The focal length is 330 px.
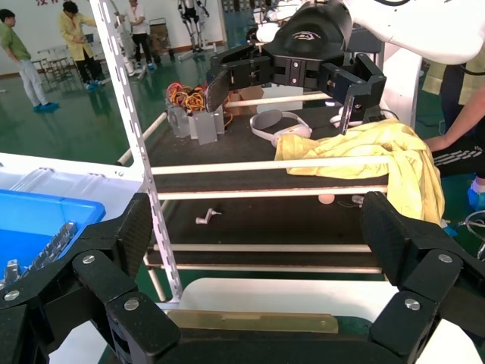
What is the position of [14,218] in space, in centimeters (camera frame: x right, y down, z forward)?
(-36.9, 6.0, 52.2)

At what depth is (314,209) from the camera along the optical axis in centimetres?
180.3

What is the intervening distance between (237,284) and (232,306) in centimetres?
6.2

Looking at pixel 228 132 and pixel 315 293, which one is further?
pixel 228 132

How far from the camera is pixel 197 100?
152.0 centimetres

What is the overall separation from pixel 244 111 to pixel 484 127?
42.77 inches

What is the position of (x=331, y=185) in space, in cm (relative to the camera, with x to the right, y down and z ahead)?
(32.8, 1.3, 122.1)

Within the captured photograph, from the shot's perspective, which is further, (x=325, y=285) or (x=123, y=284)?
(x=325, y=285)

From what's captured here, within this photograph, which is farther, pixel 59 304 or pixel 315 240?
pixel 315 240

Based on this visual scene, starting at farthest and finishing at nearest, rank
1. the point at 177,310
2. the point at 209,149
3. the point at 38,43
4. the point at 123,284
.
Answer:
the point at 38,43 → the point at 209,149 → the point at 177,310 → the point at 123,284

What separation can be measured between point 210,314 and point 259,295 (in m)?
0.138

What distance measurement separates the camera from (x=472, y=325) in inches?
3.93

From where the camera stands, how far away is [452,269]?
98 mm

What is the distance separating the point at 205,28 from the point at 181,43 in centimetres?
55.1

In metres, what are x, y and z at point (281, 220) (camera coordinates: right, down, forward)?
(0.198, 0.203, 1.715)

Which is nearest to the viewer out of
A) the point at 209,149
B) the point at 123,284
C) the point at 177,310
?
the point at 123,284

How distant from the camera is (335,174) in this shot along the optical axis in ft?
4.061

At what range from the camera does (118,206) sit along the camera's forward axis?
0.598 metres

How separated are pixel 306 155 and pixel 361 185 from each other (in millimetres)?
260

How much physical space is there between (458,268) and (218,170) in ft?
3.985

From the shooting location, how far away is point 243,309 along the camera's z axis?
2.399ft

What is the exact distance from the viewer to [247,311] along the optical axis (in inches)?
28.65

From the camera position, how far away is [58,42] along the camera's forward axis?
5.865m
